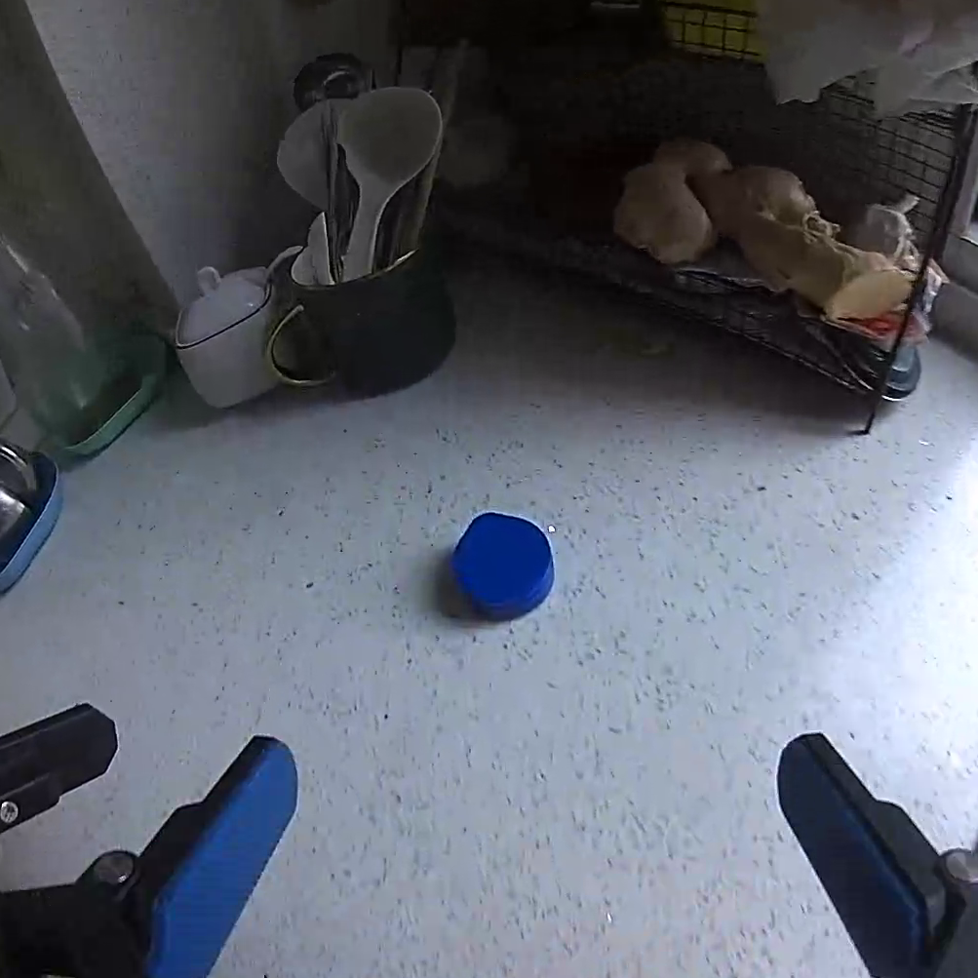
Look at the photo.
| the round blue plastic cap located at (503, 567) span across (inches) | 1.8 |
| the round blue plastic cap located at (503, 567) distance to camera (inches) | 9.8 |
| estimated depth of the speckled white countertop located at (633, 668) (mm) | 245 |
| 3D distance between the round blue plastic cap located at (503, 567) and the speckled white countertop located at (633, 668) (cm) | 6.9 |
